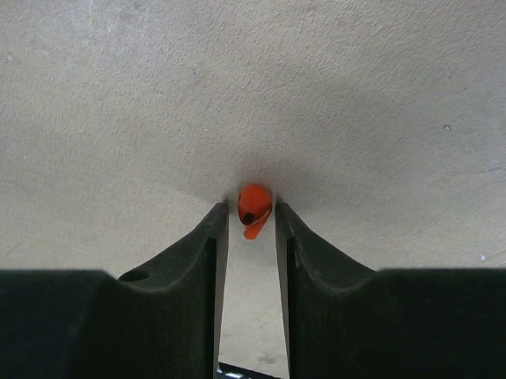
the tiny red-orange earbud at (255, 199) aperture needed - 1.4 centimeters
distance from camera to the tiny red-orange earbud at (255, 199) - 13.9 centimeters
